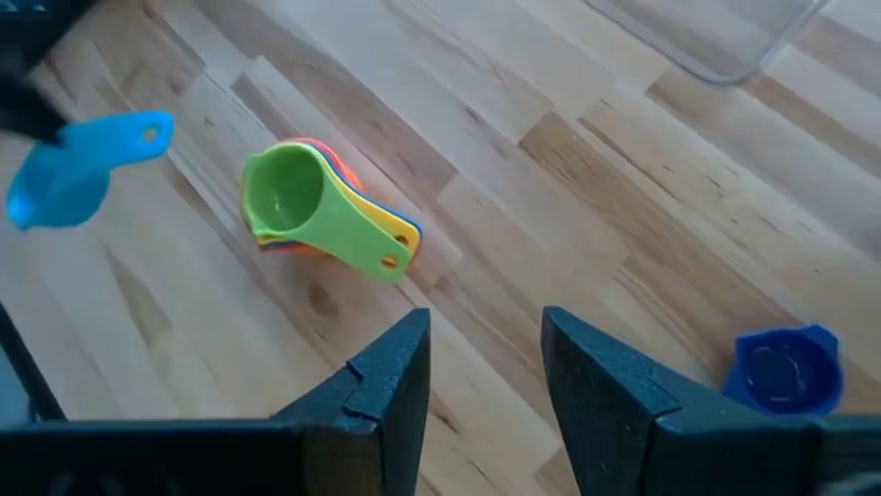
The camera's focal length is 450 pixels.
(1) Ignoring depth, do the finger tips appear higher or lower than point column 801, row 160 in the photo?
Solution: Lower
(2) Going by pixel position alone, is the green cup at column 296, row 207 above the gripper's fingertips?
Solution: Yes
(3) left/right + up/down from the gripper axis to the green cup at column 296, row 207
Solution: Left 12.5 cm / down 3.2 cm
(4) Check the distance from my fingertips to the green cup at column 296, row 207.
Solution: Approximately 26.2 cm
